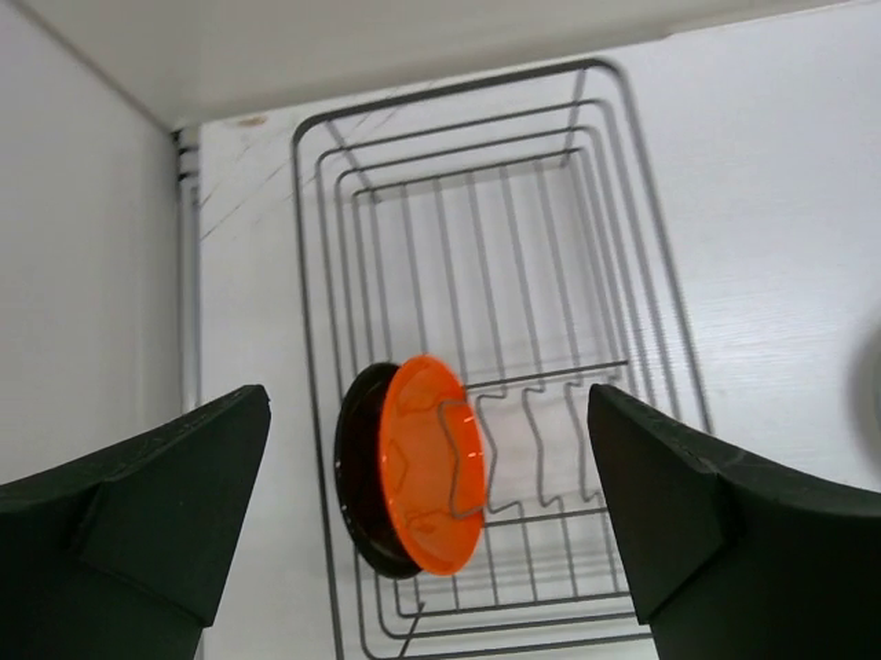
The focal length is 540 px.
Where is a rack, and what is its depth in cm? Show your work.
Position in the image: (482, 233)
Edge pixels: (309, 385), (691, 346)
Apparent size = √((691 - 309)² + (385 - 346)²) = 384 px
True size ≈ 32.8 cm
Depth = focal length · true size / apparent size = 540 · 32.8 / 384 = 46.1 cm
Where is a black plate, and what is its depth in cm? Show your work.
Position in the image: (355, 461)
Edge pixels: (361, 372), (383, 575)
Apparent size = √((383 - 361)² + (575 - 372)²) = 204 px
True size ≈ 12.8 cm
Depth = focal length · true size / apparent size = 540 · 12.8 / 204 = 33.9 cm
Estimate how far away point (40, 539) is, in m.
0.065
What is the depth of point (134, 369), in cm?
47.9
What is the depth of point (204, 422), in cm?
11.1
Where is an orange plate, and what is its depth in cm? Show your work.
Position in the image: (420, 470)
Edge pixels: (419, 357), (443, 574)
Apparent size = √((443 - 419)² + (574 - 357)²) = 218 px
True size ≈ 14.2 cm
Depth = focal length · true size / apparent size = 540 · 14.2 / 218 = 35.2 cm
